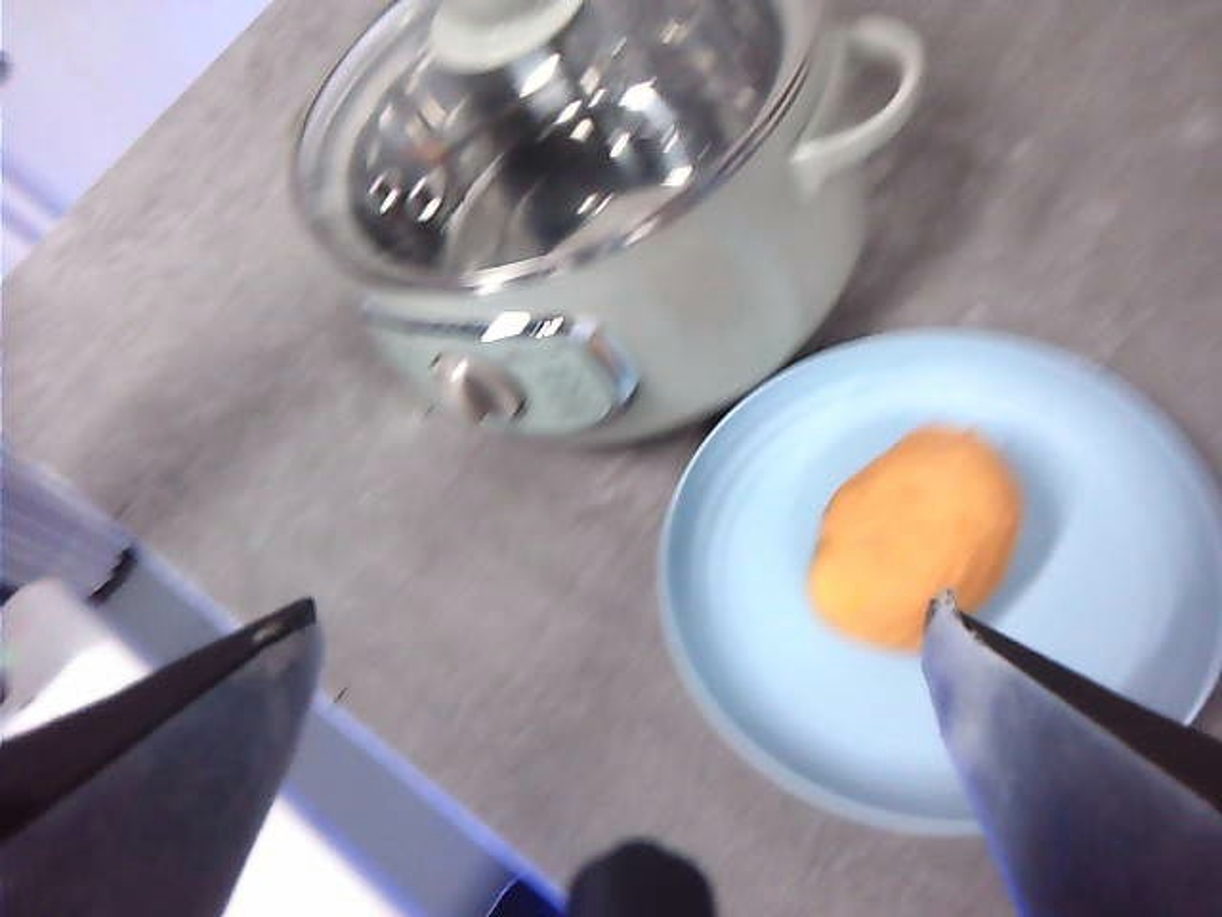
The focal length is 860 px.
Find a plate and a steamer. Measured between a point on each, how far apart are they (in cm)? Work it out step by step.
Plate: pixel (802, 690), depth ≈ 33.2 cm
Steamer: pixel (611, 287), depth ≈ 31.5 cm
Difference in the image plane ≈ 16.9 cm
Depth difference = 33.2 − 31.5 = 1.7 cm
Total distance = √(difference in the image plane² + depth difference²) = √(16.9² + 1.7²) = 17.0 cm
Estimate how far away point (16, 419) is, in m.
0.611
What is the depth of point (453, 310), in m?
0.328
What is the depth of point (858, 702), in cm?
32.4
